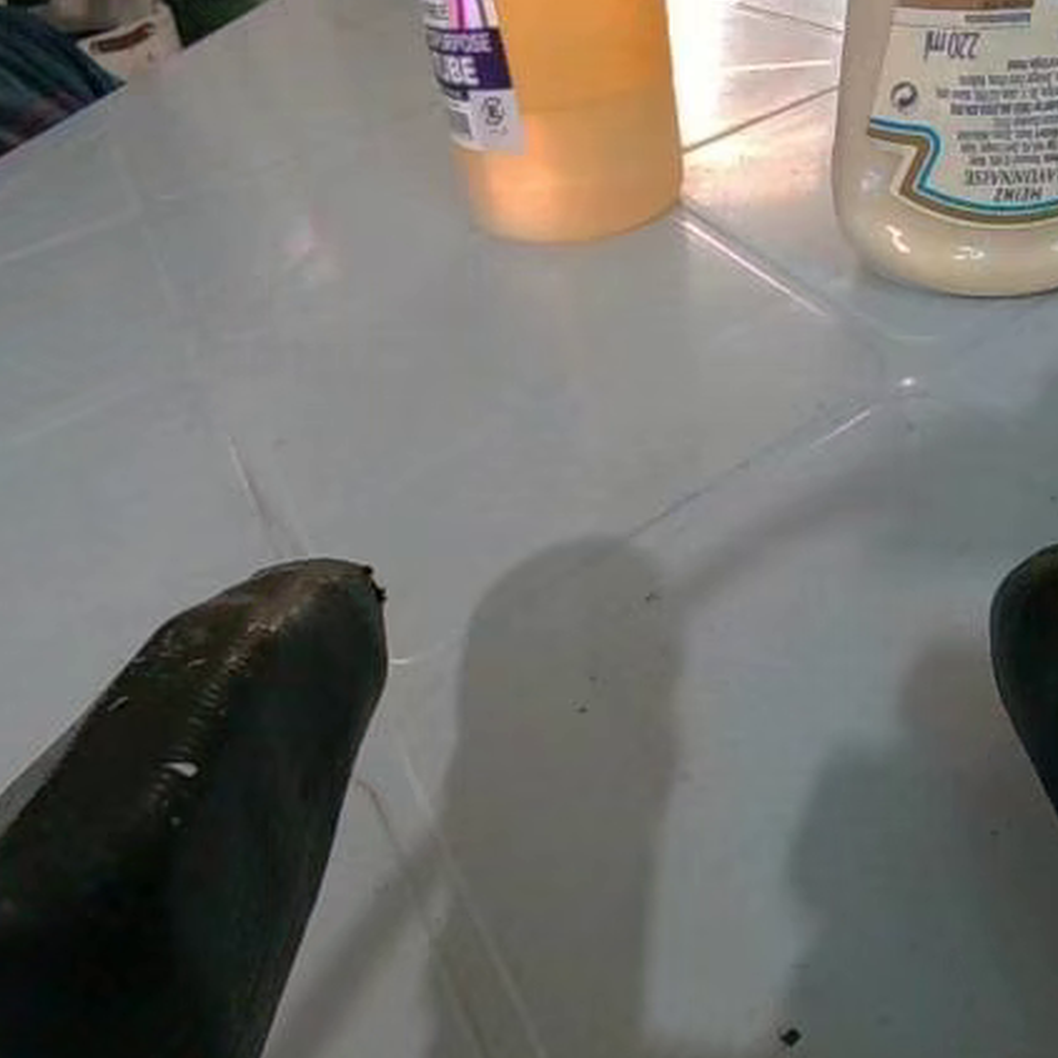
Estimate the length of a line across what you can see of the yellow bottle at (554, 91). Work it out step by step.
Physical span ≈ 4.8 cm
Opposite edges: (446, 103), (671, 80)
Apparent span = √((671 − 446)² + (103 − 80)²) = 226 px
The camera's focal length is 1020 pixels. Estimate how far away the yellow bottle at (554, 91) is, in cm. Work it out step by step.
Depth = focal length × physical span / apparent span = 1020 × 4.8 / 226 = 21.7 cm
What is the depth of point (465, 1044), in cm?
9.9
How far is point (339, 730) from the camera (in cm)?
9.4
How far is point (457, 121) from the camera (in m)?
0.217
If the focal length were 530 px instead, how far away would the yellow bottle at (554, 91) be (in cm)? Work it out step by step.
Depth = focal length × physical span / apparent span = 530 × 4.8 / 226 = 11.3 cm
